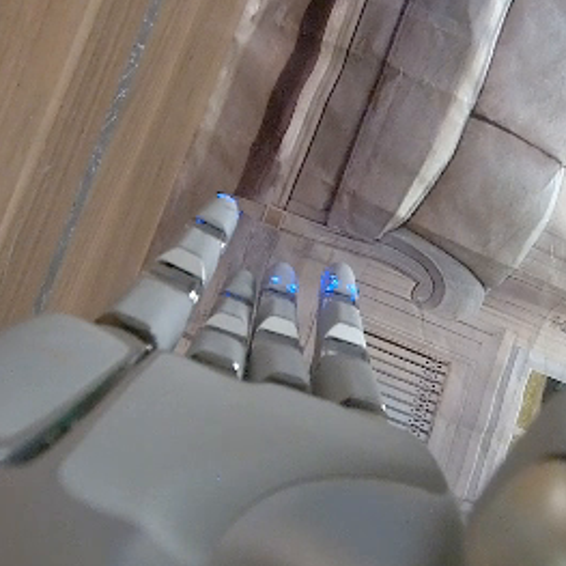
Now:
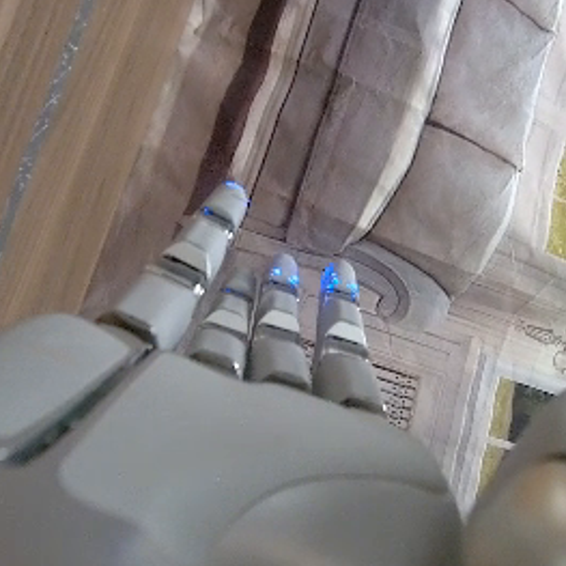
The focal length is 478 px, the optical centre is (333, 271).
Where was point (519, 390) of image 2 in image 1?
[551, 384]
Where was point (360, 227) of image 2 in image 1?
[399, 215]
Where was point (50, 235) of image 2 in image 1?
[114, 212]
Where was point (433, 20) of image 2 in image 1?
[485, 11]
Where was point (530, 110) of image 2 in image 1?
out of view
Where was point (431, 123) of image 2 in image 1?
[476, 116]
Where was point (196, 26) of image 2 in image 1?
[253, 14]
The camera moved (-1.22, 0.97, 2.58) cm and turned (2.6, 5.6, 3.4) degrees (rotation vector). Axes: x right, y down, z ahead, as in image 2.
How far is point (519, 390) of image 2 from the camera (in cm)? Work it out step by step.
In image 1: (551, 384)
Lens distortion: small, but non-square pixels can throw off triangulation
Depth: about 70.4 cm
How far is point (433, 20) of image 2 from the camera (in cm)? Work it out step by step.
In image 1: (485, 11)
Lens distortion: small, but non-square pixels can throw off triangulation
Depth: about 58.7 cm
